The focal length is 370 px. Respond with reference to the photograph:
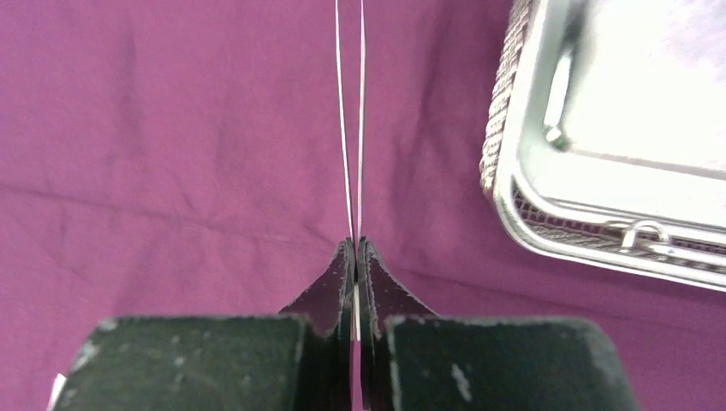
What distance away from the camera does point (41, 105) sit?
21.2 cm

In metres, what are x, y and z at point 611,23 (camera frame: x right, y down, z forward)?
(0.128, -0.094, 0.187)

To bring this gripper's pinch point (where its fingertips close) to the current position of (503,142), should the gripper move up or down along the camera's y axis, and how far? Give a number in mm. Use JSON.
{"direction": "up", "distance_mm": 41}

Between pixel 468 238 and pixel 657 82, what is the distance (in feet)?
0.409

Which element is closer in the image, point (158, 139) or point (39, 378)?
point (158, 139)

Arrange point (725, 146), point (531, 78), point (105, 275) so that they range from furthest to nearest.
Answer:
point (105, 275) → point (725, 146) → point (531, 78)

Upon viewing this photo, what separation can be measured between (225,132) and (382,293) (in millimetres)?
157

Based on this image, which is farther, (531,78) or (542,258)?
(542,258)

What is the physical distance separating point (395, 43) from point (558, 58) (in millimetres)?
85

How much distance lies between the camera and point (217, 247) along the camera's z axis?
217 mm

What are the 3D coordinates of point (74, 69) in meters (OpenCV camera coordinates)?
(-0.163, -0.078, 0.209)

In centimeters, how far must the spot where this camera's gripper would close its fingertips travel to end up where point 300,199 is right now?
7.3

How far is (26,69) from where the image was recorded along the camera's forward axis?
210 mm

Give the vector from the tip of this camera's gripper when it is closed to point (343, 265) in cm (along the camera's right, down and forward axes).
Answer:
(-0.4, 0.1, -3.8)

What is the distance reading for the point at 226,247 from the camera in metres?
0.217

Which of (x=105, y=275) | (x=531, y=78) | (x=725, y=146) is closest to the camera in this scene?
(x=531, y=78)

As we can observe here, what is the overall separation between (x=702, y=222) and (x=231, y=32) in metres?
0.273

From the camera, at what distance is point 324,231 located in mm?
212

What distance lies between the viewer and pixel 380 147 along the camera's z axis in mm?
205

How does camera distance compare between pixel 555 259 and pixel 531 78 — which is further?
pixel 555 259

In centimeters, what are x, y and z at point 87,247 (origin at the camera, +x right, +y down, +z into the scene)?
(-16.5, 2.5, 22.1)

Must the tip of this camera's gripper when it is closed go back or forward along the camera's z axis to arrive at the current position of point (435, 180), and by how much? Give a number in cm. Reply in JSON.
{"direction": "forward", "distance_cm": 5.6}

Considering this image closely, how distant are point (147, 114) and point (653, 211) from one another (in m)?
0.284

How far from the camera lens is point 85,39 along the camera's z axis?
0.207 meters

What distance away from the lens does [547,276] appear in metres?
0.209

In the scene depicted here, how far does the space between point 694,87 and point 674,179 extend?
4.7 centimetres

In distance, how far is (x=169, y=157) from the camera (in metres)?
0.212
